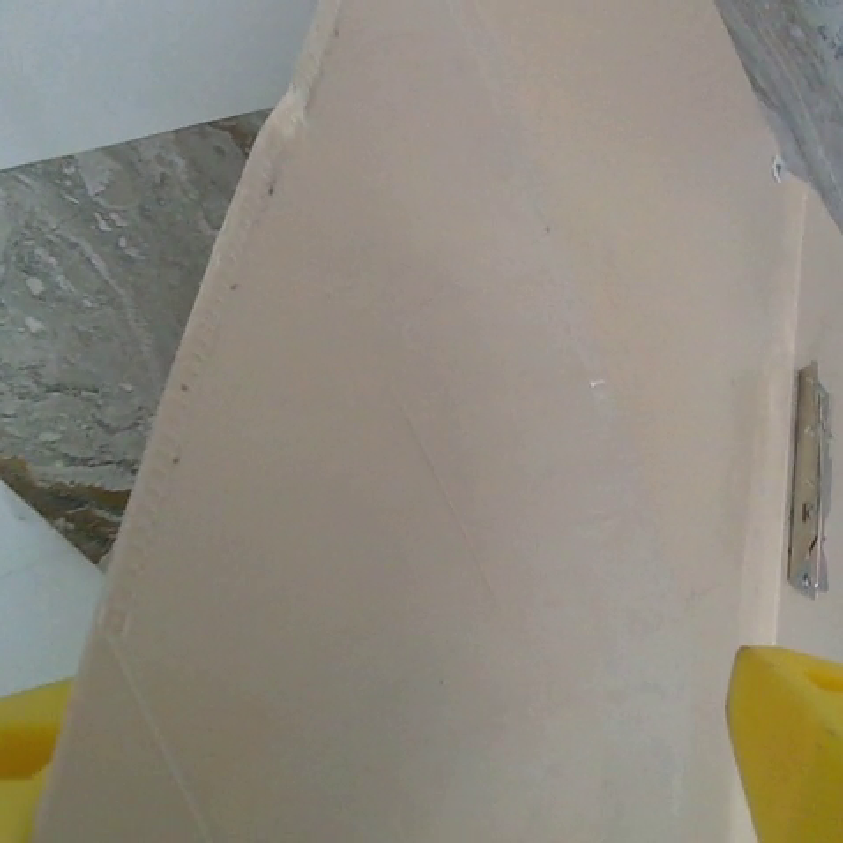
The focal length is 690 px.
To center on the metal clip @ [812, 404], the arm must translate right.
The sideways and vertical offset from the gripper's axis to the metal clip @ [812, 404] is 146 millimeters right and 50 millimeters down.
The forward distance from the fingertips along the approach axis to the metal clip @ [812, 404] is 208 millimeters.
